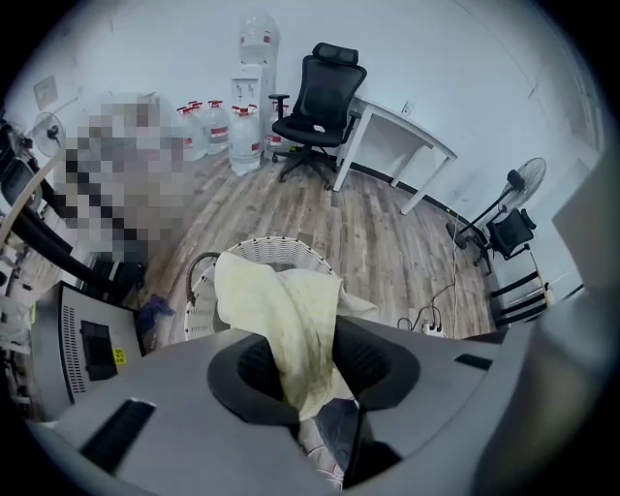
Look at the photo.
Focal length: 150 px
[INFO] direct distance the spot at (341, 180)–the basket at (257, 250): 1.11 meters
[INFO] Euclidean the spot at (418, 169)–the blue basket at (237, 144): blue basket not found
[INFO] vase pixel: no vase in view
